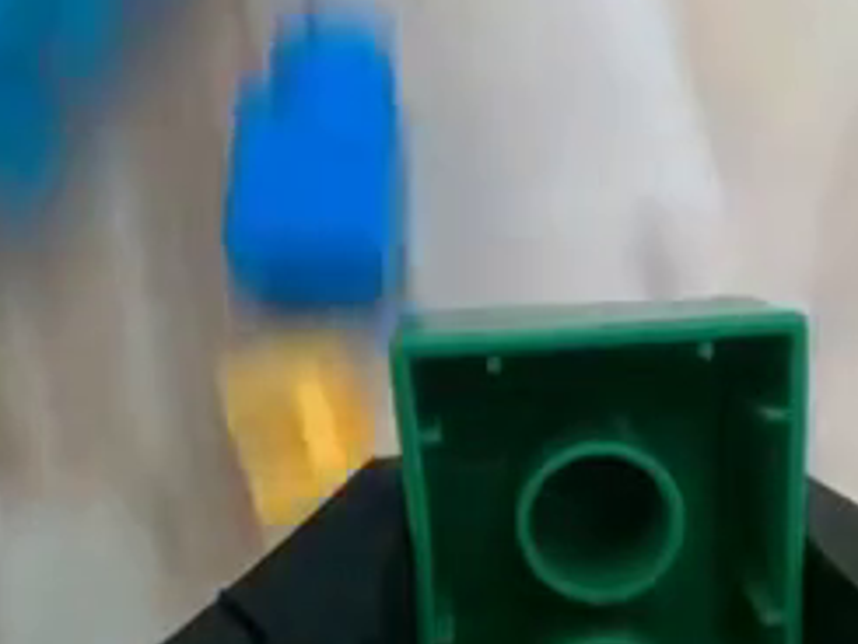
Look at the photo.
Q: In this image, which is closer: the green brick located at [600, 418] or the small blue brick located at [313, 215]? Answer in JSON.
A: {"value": "green brick"}
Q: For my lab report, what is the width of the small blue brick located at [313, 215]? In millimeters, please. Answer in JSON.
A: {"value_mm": 34}
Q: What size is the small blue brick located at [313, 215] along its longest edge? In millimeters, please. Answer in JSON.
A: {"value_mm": 64}
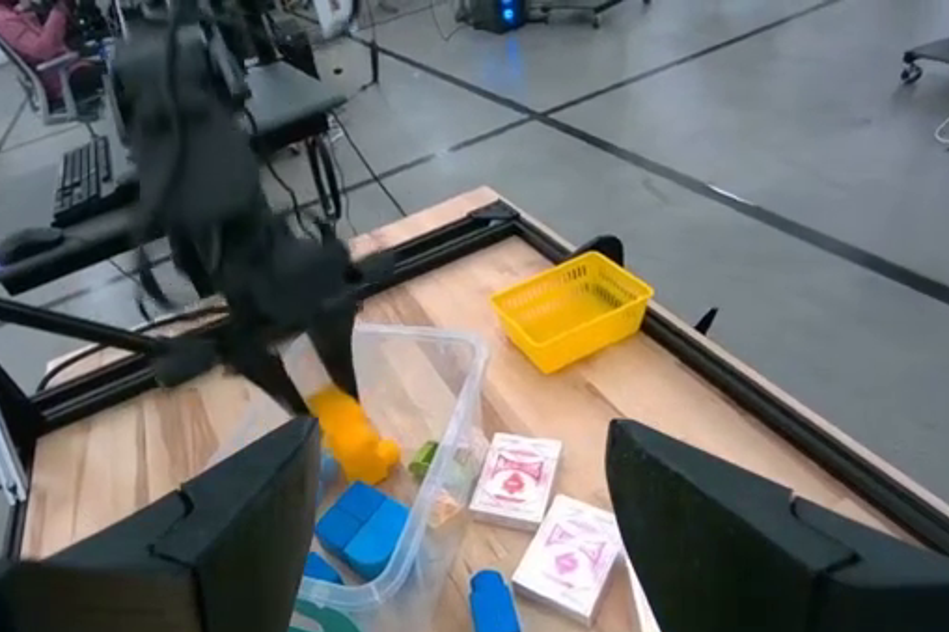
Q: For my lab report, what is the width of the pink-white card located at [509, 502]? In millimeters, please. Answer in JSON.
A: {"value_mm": 65}
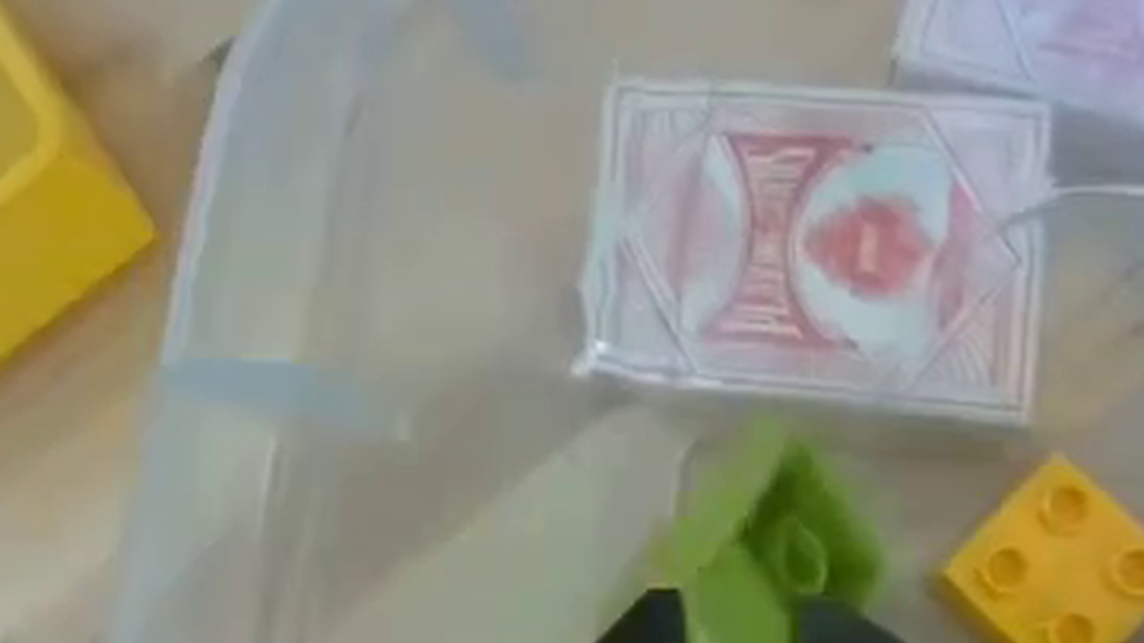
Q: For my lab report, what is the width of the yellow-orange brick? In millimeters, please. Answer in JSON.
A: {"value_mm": 33}
